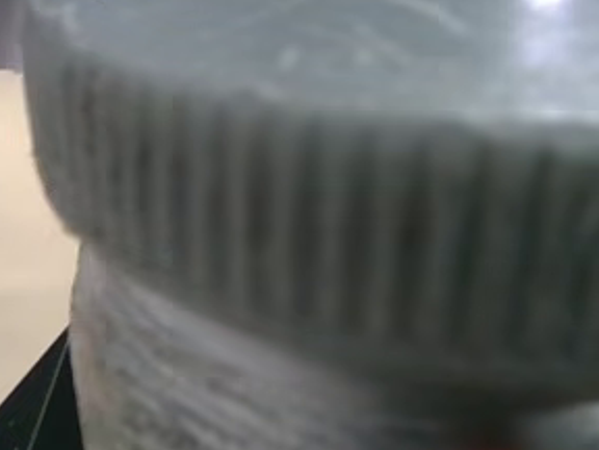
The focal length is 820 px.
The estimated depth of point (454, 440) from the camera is 6.2 cm.
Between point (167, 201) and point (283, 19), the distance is 1.9 cm.
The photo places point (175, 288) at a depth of 6.7 cm.
